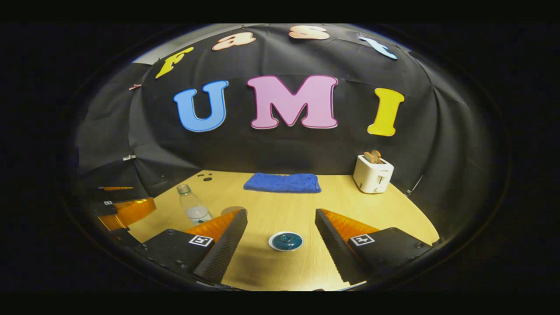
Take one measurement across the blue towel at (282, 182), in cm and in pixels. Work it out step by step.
Real size ≈ 35.4 cm
Opposite edges: (247, 182), (318, 183)
Size in the image = √((318 - 247)² + (183 - 182)²) = 71 px
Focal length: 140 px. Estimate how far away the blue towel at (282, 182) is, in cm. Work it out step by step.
Distance from the camera = focal length × real size / size in the image = 140 × 35.4 / 71 = 69.8 cm
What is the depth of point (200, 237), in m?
0.070
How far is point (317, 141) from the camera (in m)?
0.663
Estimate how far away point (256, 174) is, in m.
0.761
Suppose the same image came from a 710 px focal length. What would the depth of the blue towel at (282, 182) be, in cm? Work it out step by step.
Distance from the camera = focal length × real size / size in the image = 710 × 35.4 / 71 = 354.0 cm
